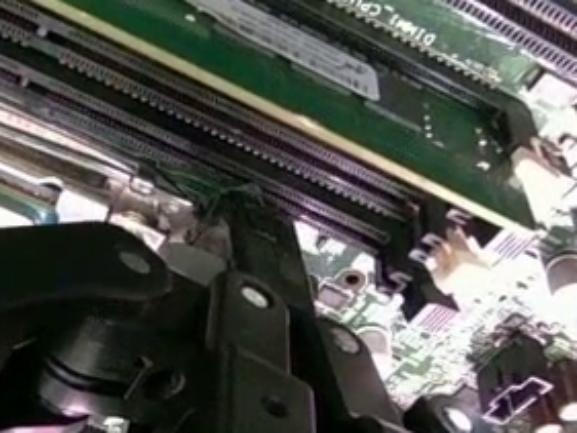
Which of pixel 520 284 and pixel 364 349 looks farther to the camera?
pixel 520 284

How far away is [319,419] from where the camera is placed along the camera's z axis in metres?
0.110

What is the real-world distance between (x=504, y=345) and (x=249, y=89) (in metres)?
0.100

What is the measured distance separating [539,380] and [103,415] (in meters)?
0.095

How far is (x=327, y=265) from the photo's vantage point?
16.7 cm

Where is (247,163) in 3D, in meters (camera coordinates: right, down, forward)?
(-0.008, -0.009, 0.147)

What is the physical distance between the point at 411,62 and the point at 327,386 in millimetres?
53

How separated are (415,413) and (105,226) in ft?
0.176

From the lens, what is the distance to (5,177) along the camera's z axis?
14.9 centimetres

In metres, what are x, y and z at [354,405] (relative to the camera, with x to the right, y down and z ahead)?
(0.009, 0.025, 0.109)

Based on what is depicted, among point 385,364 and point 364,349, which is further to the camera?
point 385,364

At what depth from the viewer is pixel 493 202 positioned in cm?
11.6

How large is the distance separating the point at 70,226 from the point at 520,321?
0.101 metres

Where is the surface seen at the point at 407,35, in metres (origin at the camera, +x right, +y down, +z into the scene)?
(0.018, -0.028, 0.135)

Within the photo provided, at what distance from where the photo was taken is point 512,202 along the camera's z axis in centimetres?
11.9

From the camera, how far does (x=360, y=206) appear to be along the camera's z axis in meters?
0.154

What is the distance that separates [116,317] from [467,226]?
6.5cm

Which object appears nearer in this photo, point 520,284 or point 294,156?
point 294,156

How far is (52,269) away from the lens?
0.101m

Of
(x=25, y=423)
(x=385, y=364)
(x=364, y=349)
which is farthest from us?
(x=385, y=364)

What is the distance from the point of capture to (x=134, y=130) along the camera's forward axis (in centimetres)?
14.3

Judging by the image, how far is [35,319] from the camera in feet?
0.316

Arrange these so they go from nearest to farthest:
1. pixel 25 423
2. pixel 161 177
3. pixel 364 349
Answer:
1. pixel 25 423
2. pixel 364 349
3. pixel 161 177
